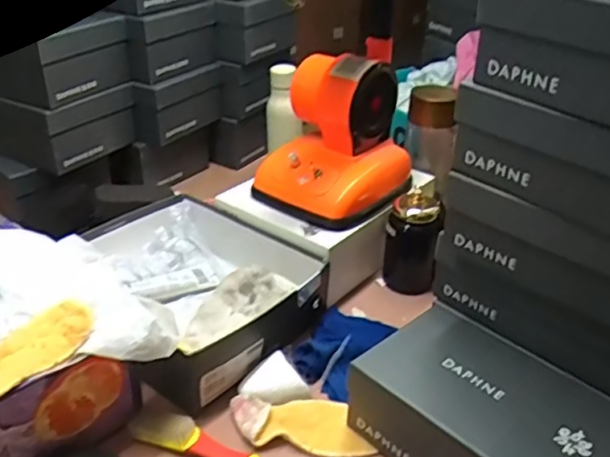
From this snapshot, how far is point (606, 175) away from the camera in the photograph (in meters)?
0.53

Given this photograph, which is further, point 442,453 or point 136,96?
point 136,96

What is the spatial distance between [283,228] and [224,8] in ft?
1.51

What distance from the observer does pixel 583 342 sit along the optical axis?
629 mm

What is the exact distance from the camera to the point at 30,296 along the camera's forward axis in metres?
0.65

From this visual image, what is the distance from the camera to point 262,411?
28.32 inches

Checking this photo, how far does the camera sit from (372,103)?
873mm

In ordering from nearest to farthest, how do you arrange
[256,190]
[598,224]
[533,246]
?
1. [598,224]
2. [533,246]
3. [256,190]

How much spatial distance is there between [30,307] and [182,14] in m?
0.62

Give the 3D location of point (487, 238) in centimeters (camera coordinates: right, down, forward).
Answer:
(18.9, 1.0, 64.6)

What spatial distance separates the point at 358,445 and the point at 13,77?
2.387 feet

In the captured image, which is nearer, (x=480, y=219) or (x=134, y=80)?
(x=480, y=219)

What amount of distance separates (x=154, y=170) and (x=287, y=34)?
14.00 inches

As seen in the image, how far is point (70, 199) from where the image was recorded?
100.2 cm

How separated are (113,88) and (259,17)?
0.29m

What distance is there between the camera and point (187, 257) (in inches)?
38.63

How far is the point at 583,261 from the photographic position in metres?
0.58

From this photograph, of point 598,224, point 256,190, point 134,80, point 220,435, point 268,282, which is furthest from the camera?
point 134,80

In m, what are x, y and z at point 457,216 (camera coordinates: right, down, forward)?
(0.162, -0.013, 0.663)

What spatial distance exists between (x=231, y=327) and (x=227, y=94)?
537 mm

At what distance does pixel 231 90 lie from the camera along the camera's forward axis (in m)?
1.19

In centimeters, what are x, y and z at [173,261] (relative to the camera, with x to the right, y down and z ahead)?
(-20.0, 5.0, 95.0)
